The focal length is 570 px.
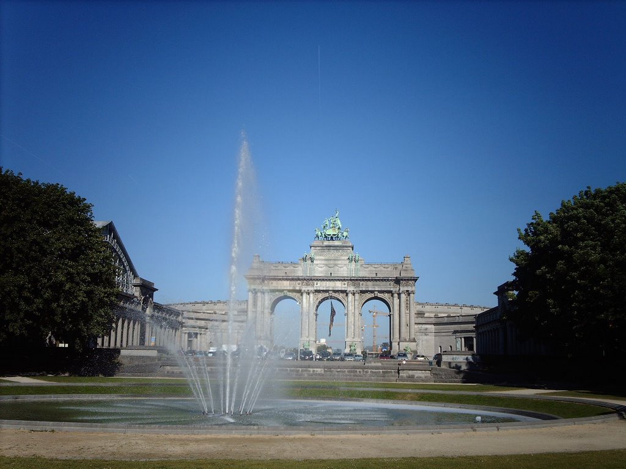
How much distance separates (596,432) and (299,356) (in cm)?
5921

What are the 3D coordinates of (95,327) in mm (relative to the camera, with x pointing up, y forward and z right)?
(-7666, 47438, -18039)

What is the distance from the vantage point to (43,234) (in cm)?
4519

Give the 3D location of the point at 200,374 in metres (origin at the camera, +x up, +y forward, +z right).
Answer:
(-11.93, 48.75, -9.54)

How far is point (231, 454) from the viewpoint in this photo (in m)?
15.1

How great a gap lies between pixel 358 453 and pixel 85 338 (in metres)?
38.6

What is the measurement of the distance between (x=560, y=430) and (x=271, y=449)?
35.1 ft

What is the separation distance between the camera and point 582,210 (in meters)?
43.6

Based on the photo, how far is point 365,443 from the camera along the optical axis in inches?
671

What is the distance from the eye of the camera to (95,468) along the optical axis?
41.8 feet

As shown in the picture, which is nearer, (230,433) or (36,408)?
(230,433)

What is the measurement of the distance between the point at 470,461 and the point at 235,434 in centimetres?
745

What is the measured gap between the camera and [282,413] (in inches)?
1003

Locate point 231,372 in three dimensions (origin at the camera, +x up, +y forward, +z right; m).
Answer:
(-7.05, 29.30, -4.14)

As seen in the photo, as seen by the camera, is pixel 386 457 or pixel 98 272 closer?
pixel 386 457

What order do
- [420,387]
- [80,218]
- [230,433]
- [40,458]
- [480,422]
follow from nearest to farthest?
[40,458]
[230,433]
[480,422]
[420,387]
[80,218]

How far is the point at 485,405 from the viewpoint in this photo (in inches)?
1123

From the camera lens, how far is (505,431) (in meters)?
19.4

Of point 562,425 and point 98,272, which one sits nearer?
point 562,425

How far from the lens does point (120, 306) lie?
76.3 metres

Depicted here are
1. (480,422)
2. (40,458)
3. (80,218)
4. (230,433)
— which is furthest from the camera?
(80,218)

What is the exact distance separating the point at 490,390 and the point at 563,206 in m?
18.0

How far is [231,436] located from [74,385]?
75.0 feet
